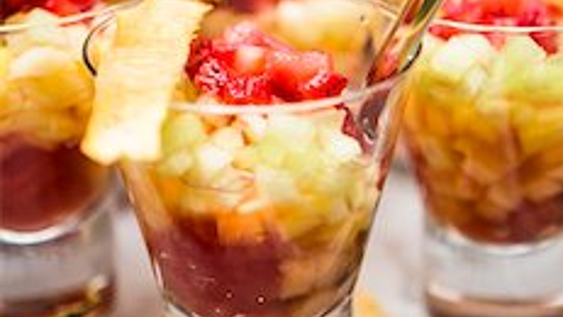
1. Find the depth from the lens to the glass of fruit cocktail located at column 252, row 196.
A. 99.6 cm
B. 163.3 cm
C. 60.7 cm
C
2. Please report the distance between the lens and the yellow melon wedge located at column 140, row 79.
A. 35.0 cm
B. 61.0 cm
B
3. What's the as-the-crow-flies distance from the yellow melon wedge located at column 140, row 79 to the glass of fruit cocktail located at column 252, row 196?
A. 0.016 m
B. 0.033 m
B
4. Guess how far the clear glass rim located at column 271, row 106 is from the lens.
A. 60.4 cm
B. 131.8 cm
A
